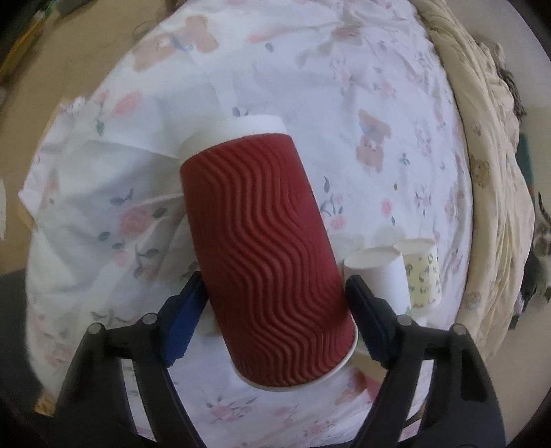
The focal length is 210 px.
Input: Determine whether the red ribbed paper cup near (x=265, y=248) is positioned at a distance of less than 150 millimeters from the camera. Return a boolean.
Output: true
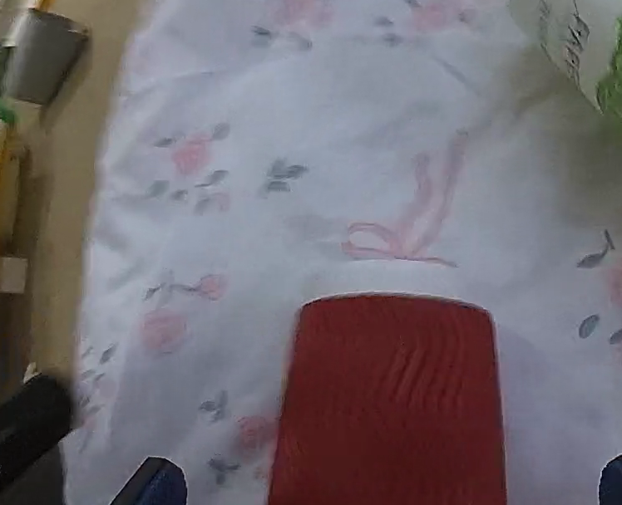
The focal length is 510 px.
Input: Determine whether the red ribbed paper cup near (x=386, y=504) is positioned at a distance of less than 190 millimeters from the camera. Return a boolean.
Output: true
